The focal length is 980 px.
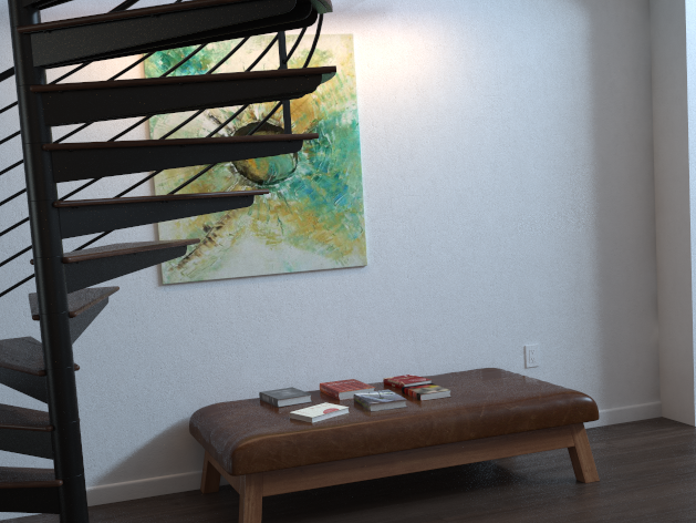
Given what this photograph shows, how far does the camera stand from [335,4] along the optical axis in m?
5.11

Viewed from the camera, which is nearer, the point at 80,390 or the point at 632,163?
the point at 80,390

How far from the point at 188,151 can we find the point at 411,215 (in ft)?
6.84

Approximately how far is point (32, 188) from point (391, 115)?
8.10 feet

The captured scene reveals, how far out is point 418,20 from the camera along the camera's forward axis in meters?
5.27

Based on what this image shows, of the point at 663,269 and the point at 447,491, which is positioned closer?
the point at 447,491

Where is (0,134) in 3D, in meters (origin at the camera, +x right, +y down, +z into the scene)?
(-1.63, -0.59, 4.56)

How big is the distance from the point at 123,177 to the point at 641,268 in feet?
9.97

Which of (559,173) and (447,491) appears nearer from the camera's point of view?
(447,491)

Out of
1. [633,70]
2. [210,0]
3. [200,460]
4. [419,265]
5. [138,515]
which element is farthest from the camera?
[633,70]

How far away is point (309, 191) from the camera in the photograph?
5088 millimetres

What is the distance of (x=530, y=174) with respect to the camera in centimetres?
555

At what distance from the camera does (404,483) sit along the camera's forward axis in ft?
15.9

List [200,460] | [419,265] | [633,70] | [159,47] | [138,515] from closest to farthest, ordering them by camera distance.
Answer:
1. [159,47]
2. [138,515]
3. [200,460]
4. [419,265]
5. [633,70]

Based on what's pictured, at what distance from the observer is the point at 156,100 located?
3212 millimetres

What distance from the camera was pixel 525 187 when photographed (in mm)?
5540

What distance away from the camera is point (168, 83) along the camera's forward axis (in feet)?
10.5

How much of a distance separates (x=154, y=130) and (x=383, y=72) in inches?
49.4

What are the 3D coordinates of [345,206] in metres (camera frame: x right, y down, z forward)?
(-0.01, -0.29, 5.16)

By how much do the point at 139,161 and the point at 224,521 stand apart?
1869mm

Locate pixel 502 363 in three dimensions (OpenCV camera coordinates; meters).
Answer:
(0.87, 0.58, 5.54)

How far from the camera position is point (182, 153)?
134 inches

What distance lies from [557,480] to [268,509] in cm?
141
